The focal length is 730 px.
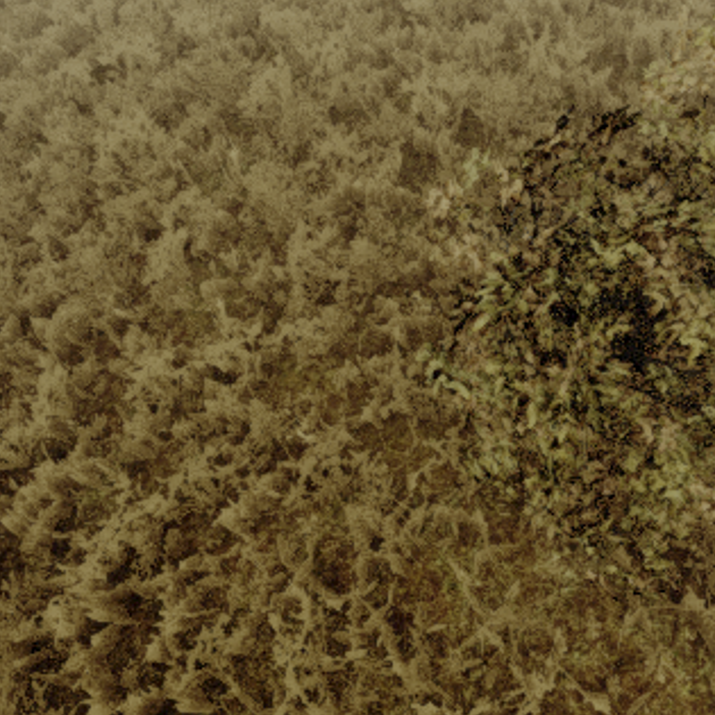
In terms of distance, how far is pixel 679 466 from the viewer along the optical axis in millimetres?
2591

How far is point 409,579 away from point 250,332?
1.90 metres

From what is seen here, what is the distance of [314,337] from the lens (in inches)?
207

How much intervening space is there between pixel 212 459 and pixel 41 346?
6.83 ft

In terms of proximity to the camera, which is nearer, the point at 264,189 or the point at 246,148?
the point at 264,189

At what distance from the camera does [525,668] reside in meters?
4.62

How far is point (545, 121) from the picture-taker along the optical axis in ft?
19.5

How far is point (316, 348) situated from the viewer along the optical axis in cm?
518

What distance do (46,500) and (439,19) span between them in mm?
5271

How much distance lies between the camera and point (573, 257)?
1.90 meters

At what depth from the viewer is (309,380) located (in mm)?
5525

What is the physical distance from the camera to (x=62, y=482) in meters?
5.46

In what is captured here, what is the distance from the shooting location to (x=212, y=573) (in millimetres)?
5153

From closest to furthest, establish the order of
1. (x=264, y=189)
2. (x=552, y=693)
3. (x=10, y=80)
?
(x=552, y=693) → (x=264, y=189) → (x=10, y=80)

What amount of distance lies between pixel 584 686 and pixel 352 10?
569 centimetres

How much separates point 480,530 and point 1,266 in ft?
14.5

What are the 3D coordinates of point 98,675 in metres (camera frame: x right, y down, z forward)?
(-1.60, 1.88, 4.90)

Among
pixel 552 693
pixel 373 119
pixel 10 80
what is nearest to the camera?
pixel 552 693

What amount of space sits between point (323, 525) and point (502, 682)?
4.54ft

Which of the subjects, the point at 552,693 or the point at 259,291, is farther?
the point at 259,291

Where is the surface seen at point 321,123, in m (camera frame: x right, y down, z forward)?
(-0.34, -2.14, 6.31)

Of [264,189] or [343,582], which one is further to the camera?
[264,189]

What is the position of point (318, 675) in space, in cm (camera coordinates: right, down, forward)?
(-24, 179, 472)
